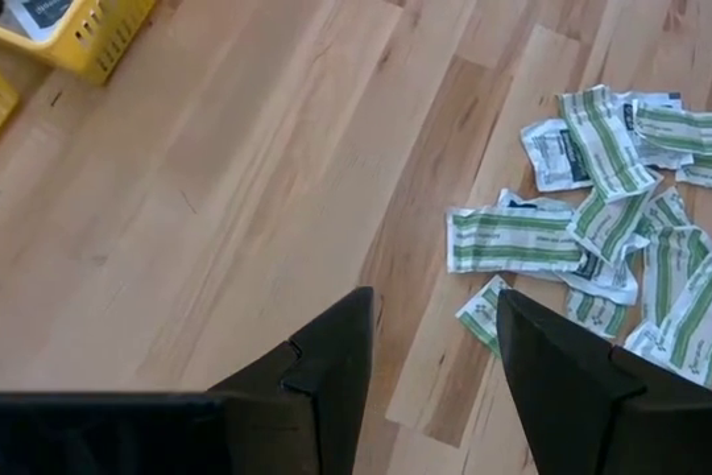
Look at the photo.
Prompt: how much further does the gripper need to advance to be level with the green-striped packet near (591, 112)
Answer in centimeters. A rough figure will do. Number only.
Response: 20

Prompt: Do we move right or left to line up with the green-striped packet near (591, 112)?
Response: right

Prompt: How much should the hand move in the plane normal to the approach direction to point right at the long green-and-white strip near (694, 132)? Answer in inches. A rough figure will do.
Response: right: 7 and up: 1

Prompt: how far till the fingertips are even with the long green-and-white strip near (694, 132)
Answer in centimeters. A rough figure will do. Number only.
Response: 20

